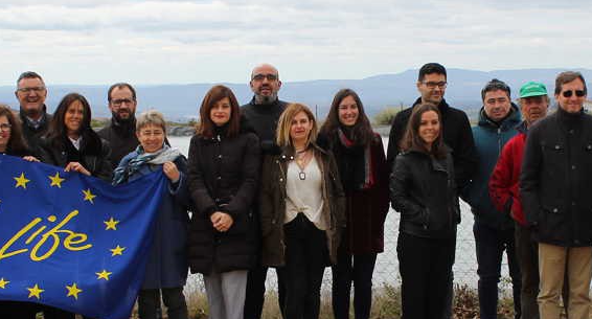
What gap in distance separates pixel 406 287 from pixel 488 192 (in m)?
1.07

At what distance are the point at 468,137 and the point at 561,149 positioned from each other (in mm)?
1145

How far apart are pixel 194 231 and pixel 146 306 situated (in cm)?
75

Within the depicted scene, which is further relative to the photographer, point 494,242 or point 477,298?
point 477,298

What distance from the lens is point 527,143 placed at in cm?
825

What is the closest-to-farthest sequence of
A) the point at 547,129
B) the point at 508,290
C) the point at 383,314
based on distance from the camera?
the point at 547,129 → the point at 383,314 → the point at 508,290

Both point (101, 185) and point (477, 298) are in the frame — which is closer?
point (101, 185)

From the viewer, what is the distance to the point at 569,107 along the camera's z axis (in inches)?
321

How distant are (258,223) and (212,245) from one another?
1.25ft

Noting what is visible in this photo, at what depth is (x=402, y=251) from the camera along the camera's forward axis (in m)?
8.71

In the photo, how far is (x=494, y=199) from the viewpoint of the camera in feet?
28.7

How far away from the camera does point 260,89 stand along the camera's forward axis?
30.6ft

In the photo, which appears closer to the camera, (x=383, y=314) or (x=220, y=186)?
(x=220, y=186)

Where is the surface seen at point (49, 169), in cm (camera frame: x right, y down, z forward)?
(-185, 8, 859)

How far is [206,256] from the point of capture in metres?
8.39

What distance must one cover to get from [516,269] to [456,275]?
7.55m

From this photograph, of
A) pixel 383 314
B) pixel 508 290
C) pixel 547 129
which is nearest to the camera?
pixel 547 129

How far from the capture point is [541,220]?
8.24 m

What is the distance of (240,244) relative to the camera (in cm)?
836

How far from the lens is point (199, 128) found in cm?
845

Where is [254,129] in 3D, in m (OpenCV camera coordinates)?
(-0.33, -0.24, 9.20)

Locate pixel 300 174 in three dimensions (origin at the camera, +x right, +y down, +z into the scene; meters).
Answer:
(0.03, 0.11, 8.44)

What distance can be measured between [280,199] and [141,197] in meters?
1.06
